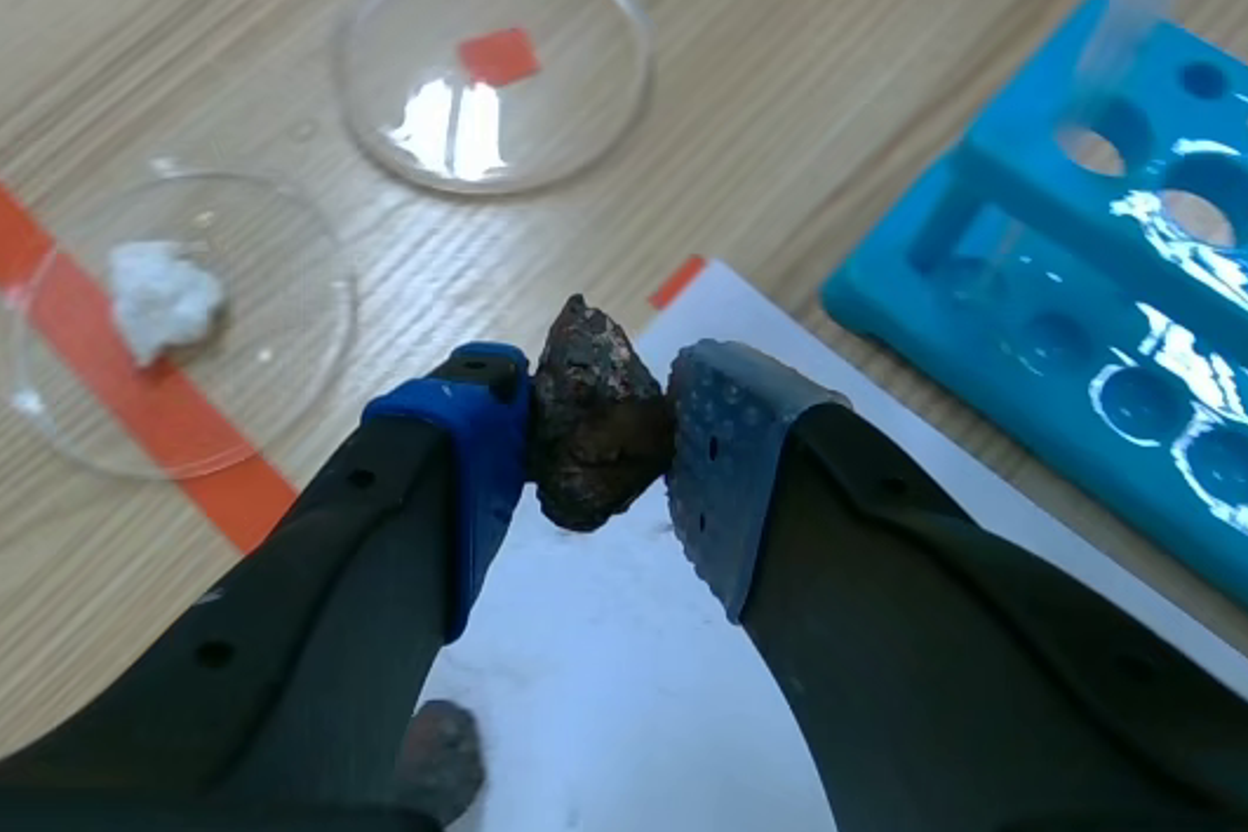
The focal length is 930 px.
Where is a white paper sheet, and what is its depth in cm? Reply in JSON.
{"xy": [661, 746], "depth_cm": 19.8}
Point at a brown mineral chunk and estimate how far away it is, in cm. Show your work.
Pixel: (591, 403)
Opposite edges: (532, 410), (673, 420)
Size in the image = √((673 - 532)² + (420 - 410)²) = 141 px
Actual size ≈ 2.1 cm
Depth = focal length · actual size / size in the image = 930 · 2.1 / 141 = 13.9 cm
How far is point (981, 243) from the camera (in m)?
0.22
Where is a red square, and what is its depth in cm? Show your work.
Pixel: (497, 59)
Opposite edges: (463, 70), (532, 47)
Size in the image = √((532 - 463)² + (70 - 47)²) = 73 px
Actual size ≈ 2.2 cm
Depth = focal length · actual size / size in the image = 930 · 2.2 / 73 = 28.0 cm
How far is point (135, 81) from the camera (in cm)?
27.7
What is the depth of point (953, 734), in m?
0.08
